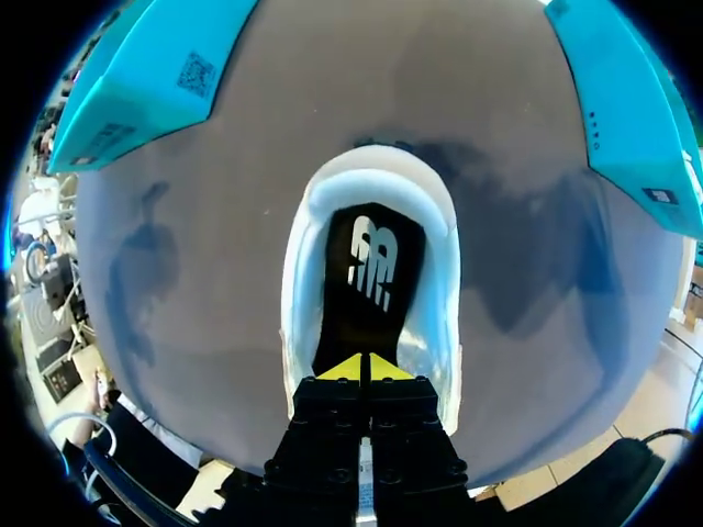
Compared with the spot at pixel (x=506, y=232), is the black insole at pixel (x=368, y=276) closer to the camera?

Yes.

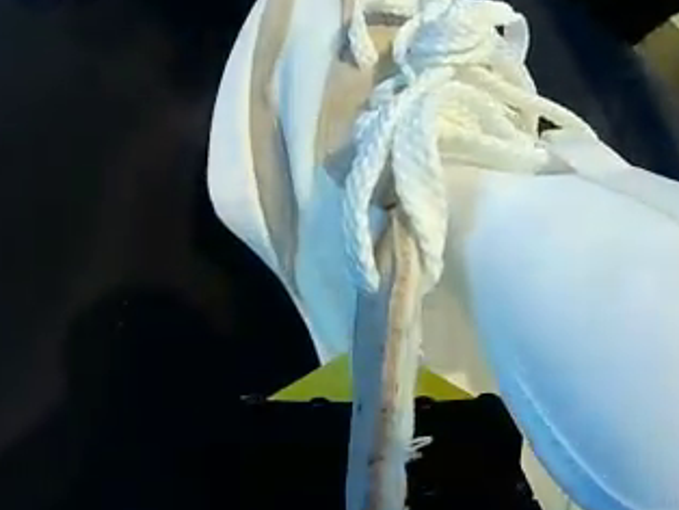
Compared with the spot at pixel (x=669, y=70), is the spot at pixel (x=52, y=457) closer to the camera?

Yes.

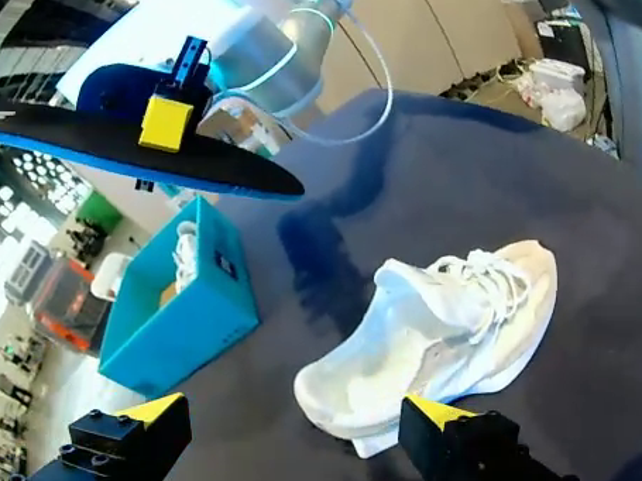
Compared with the spot at pixel (x=418, y=62), is the insole at pixel (x=102, y=153) closer to the camera?

Yes.

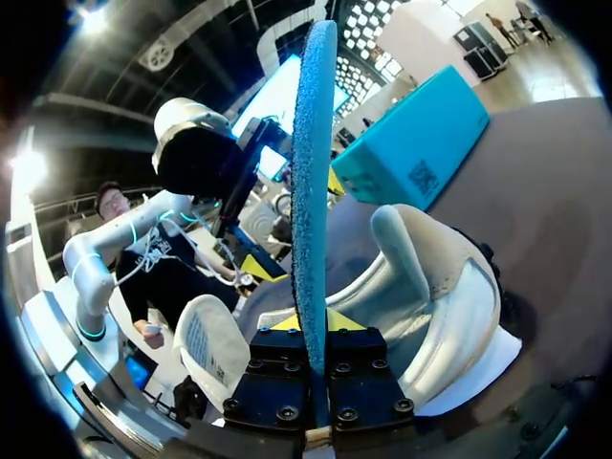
Compared with the spot at pixel (x=357, y=170), is the shoe at pixel (x=430, y=288) closer to the camera?

Yes.

